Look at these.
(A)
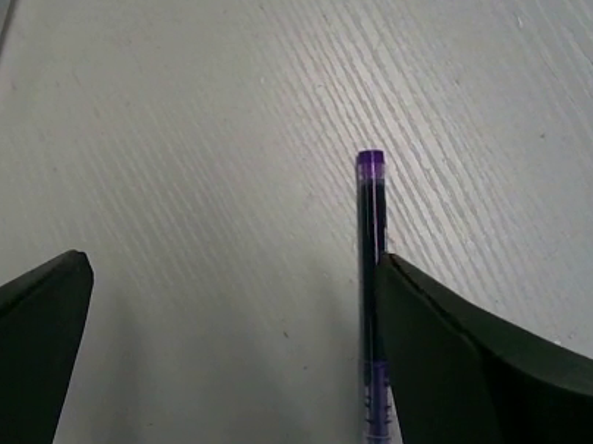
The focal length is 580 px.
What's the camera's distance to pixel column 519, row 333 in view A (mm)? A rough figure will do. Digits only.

98

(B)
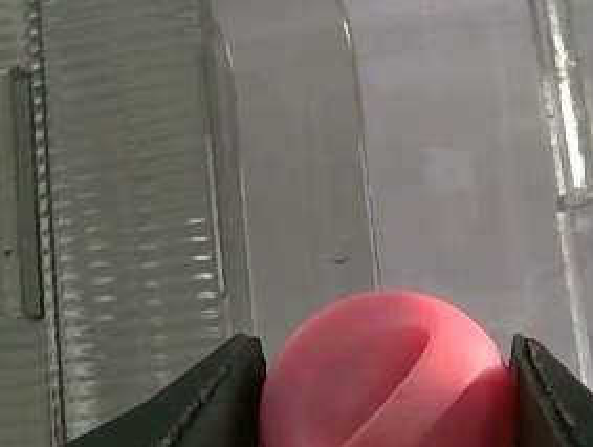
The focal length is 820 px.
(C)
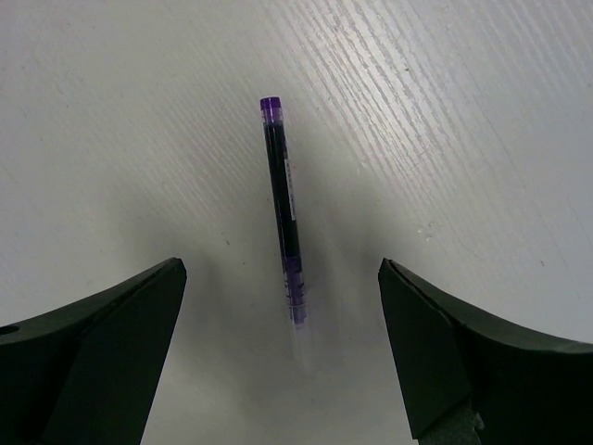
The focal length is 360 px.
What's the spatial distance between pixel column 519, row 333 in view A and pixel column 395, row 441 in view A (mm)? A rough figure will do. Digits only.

131

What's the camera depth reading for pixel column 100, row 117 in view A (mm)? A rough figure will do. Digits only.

220

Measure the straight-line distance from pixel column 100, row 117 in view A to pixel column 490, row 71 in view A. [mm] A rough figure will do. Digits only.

151

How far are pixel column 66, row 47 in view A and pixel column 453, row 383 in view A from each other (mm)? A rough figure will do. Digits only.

197

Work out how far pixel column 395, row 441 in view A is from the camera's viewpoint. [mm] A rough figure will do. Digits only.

213

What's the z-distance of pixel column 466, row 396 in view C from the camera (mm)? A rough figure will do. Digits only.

76

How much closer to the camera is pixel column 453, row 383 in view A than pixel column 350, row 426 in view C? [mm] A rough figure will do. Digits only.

113

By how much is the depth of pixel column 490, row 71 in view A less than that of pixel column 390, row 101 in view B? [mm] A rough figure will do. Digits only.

198

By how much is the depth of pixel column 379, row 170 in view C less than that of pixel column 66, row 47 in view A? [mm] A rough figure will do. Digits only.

47

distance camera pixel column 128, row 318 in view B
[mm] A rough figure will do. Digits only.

229

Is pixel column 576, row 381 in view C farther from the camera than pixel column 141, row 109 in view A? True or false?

false

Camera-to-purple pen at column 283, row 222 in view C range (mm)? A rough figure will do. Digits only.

180

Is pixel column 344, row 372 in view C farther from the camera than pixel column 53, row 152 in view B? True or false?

false

